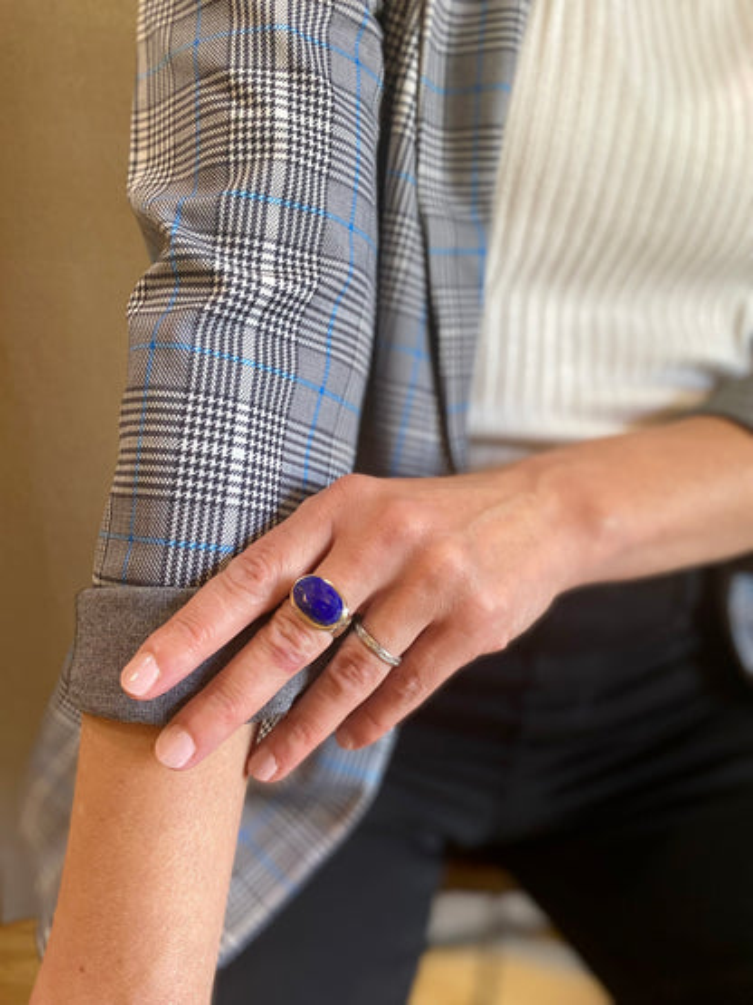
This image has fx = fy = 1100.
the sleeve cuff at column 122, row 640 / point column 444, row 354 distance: 19.7 cm.
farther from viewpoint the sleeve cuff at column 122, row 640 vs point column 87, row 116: Point column 87, row 116.
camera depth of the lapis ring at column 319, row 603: 40.7 cm.
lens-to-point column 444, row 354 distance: 50.4 cm.
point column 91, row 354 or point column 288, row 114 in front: Point column 288, row 114.
